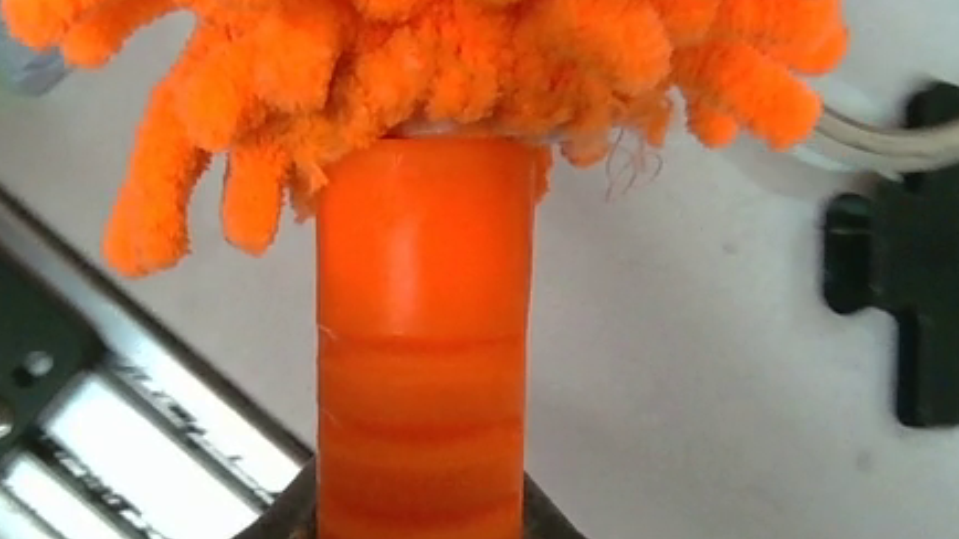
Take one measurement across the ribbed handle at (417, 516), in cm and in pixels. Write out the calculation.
Physical span ≈ 2.3 cm
Endpoints: (319, 516), (520, 516)
Span in the image = 520 - 319 = 201 px
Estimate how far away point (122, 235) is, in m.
0.091
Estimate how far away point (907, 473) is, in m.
0.257
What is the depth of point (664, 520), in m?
0.254
